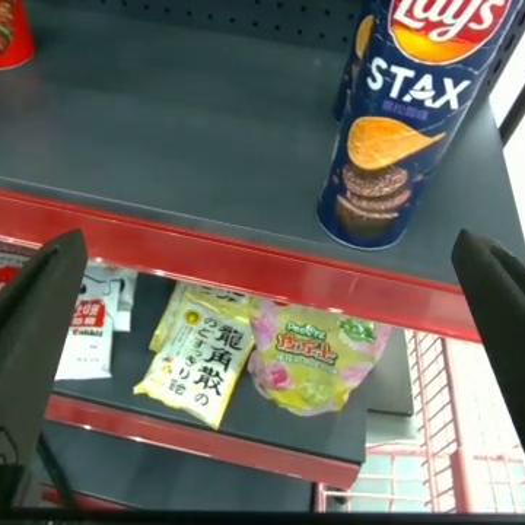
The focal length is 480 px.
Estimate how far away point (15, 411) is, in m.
0.085
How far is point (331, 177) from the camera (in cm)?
31.7
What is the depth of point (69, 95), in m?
0.431
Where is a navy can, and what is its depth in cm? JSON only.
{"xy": [433, 41], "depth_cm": 22.4}
